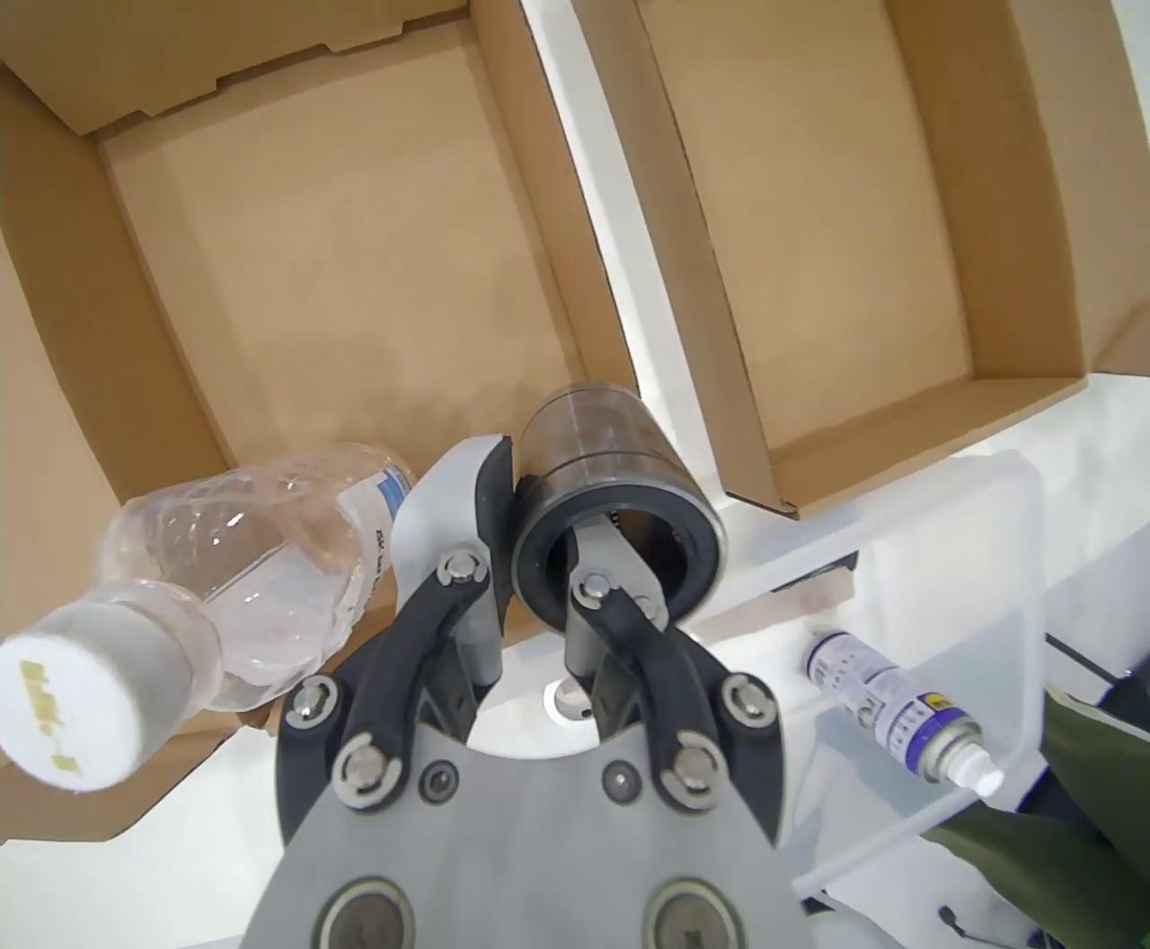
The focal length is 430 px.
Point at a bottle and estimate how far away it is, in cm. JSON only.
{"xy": [234, 581], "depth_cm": 9.4}
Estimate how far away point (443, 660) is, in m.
0.085
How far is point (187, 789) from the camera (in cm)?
25.6
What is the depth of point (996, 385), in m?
0.253
